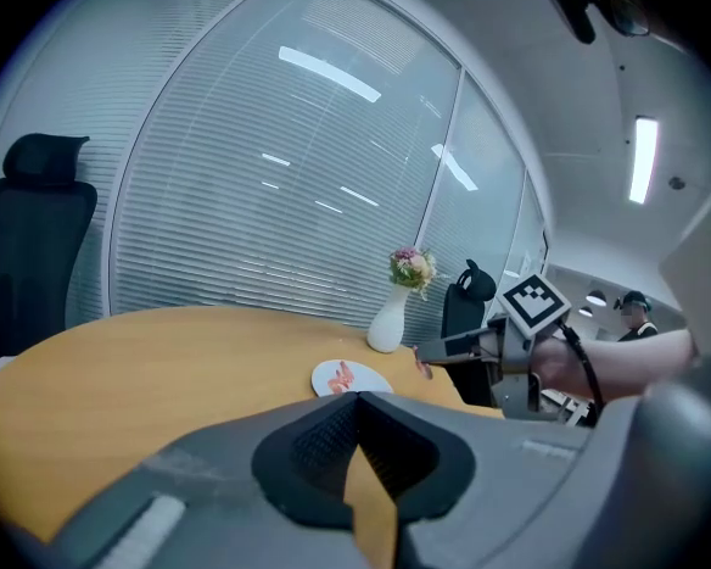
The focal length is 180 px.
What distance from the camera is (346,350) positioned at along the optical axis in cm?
44.7

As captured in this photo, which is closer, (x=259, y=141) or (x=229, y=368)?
(x=229, y=368)

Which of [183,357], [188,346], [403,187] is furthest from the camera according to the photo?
[403,187]

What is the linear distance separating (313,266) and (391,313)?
30.7 cm

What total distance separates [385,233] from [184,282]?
719 mm

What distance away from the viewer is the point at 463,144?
30.21 inches

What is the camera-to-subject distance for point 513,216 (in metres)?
1.20

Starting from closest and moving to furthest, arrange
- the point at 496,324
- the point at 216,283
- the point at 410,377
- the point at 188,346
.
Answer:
the point at 496,324 → the point at 188,346 → the point at 410,377 → the point at 216,283

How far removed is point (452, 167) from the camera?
2.507 ft

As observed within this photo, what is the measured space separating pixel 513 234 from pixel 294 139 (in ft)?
5.56

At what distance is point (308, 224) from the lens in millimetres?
575

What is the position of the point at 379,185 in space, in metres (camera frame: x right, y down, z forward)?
(0.090, -0.372, 0.649)

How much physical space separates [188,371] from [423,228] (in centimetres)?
87.3

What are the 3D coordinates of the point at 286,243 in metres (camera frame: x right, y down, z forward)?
(-0.218, -0.134, 0.558)

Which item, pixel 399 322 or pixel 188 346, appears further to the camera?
pixel 399 322

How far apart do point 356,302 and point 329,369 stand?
420mm

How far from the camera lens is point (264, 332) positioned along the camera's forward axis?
1.304 ft

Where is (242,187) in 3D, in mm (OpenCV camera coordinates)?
(-326, -290, 454)

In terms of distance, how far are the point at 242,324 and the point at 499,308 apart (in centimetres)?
193.3

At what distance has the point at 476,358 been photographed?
18.2cm

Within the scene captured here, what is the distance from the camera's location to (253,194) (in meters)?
0.47

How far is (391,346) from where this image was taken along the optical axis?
1.637 feet

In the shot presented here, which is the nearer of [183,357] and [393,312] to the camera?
[183,357]
